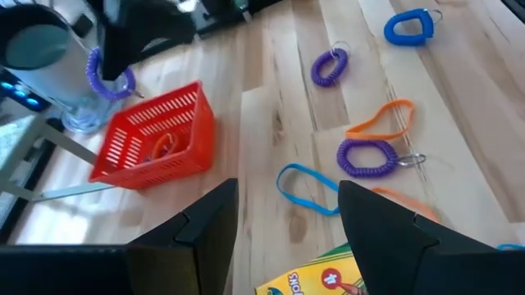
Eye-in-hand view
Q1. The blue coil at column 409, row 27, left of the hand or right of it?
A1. right

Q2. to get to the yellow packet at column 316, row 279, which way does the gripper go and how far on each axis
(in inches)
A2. right by 1.2 in, then down by 4.3 in, then forward by 2.4 in

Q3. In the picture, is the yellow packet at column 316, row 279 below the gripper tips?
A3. yep

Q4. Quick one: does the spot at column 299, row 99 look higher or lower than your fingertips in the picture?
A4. higher

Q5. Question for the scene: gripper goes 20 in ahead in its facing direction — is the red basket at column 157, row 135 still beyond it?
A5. nope

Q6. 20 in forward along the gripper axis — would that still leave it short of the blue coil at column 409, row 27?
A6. nope

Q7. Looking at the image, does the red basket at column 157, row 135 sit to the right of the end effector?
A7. nope

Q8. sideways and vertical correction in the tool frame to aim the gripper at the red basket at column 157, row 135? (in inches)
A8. left by 6.8 in, then down by 2.4 in

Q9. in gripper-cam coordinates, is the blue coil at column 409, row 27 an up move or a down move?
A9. up

